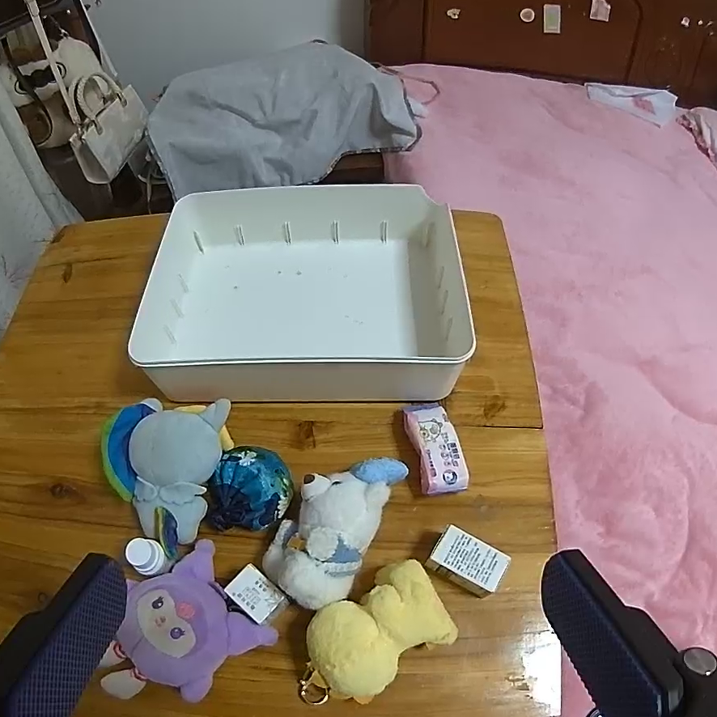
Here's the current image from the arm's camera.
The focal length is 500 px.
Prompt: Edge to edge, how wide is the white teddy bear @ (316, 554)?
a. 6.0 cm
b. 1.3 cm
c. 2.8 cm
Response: a

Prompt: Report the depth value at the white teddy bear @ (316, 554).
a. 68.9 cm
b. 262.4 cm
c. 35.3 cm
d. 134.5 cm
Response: c

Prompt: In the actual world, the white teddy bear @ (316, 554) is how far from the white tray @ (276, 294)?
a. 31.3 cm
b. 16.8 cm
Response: a

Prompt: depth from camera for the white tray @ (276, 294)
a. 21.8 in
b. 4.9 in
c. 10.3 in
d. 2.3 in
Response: a

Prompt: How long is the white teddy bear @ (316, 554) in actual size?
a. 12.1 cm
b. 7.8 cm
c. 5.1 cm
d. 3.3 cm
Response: a

